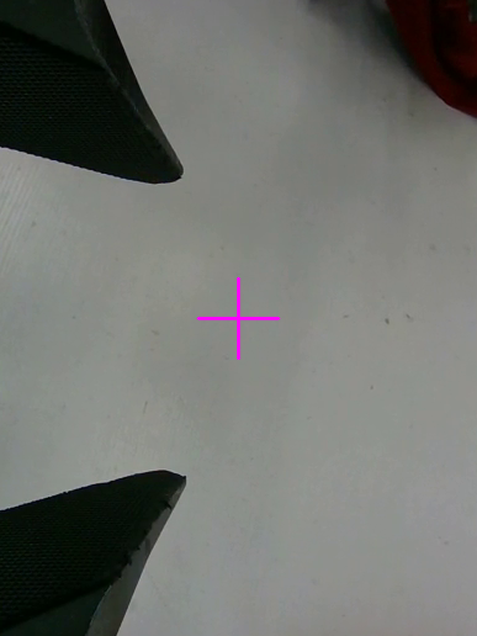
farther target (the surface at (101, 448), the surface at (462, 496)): surface at (462, 496)
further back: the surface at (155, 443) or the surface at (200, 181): surface at (200, 181)
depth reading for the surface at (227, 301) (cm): 44.1
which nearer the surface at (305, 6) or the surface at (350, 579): surface at (350, 579)
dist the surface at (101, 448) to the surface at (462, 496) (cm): 35.0
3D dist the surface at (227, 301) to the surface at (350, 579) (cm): 27.0
